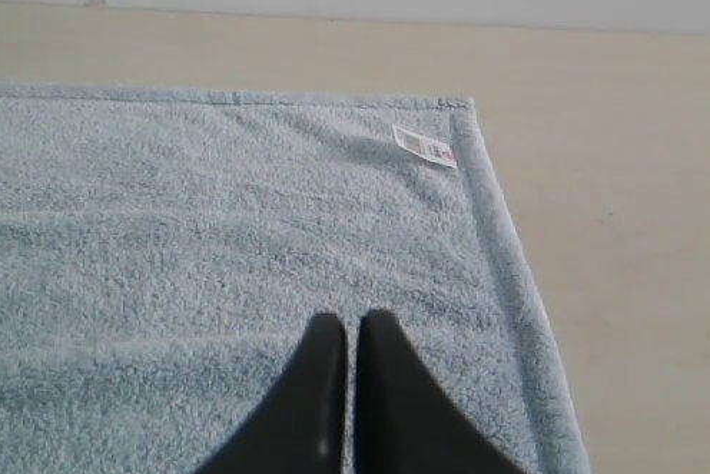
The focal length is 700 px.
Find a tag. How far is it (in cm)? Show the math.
Position in the image: (425, 146)
Edges: (394, 136), (454, 158)
Size in the image = sqrt((454 - 394)**2 + (158 - 136)**2) = 64 px
Physical size ~ 4.5 cm
Distance from the camera = focal length * physical size / size in the image = 700 * 4.5 / 64 = 49.2 cm
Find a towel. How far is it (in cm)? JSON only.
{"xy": [161, 245], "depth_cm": 38.5}
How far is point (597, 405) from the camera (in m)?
0.319
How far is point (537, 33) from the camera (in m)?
0.665
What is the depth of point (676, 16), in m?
0.668
